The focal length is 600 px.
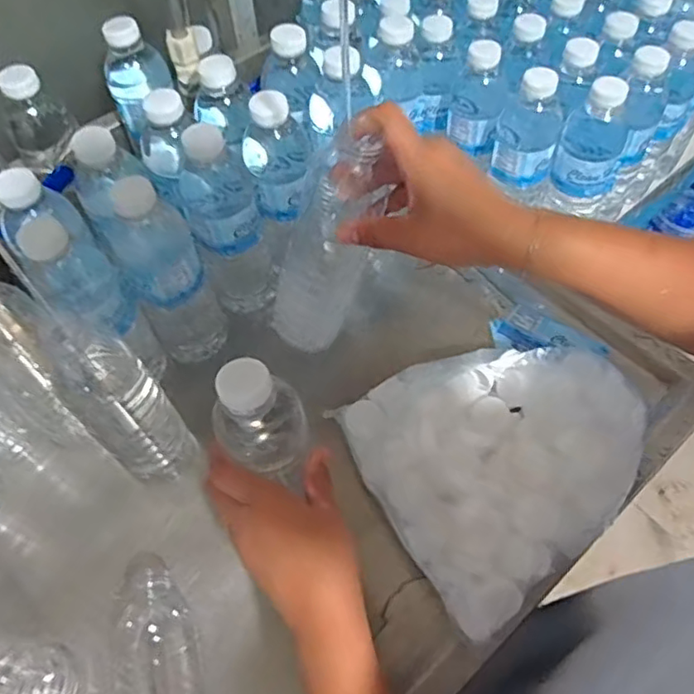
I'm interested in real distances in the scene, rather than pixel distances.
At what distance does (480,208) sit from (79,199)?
1.040ft

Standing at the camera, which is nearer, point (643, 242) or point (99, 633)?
point (643, 242)

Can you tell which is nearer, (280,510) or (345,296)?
(280,510)

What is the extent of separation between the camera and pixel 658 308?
0.373 m

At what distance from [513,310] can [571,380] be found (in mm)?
133

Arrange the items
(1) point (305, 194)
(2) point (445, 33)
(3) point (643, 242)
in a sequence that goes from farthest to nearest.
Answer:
(2) point (445, 33)
(1) point (305, 194)
(3) point (643, 242)

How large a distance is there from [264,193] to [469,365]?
0.757 feet

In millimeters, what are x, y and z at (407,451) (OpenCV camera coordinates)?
(47, 81, 466)

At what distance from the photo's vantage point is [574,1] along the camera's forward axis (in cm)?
60.8

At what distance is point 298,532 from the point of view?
1.252 ft

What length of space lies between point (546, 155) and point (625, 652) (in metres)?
0.445

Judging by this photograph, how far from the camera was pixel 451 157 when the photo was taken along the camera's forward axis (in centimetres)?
38.2

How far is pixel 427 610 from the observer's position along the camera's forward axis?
18.45 inches

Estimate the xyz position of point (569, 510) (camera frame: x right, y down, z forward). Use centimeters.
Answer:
(16.2, 11.9, 43.9)

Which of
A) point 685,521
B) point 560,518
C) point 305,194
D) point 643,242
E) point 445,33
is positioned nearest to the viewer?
point 643,242

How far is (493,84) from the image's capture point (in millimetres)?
628

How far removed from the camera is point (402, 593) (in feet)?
1.575

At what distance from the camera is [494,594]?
16.85 inches

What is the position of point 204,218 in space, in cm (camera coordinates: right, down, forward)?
(-12.0, -10.8, 50.5)

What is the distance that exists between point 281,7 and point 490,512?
61.9cm

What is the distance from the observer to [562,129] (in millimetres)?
590

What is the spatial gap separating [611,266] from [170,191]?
0.366 metres

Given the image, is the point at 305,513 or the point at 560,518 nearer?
the point at 305,513
